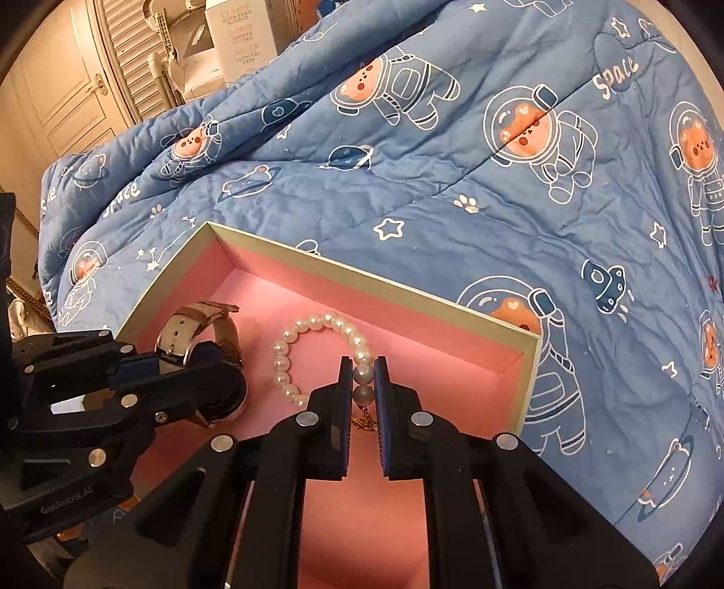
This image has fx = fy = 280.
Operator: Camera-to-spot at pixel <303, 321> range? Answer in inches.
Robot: 6.3
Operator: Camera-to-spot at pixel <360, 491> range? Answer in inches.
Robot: 4.4
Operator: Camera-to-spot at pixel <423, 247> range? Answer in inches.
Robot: 7.3
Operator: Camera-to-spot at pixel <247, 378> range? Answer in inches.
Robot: 5.8
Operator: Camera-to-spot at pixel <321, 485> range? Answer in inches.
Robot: 4.5
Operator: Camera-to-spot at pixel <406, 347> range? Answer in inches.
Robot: 5.9
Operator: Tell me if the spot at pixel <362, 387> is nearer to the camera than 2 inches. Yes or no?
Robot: No.
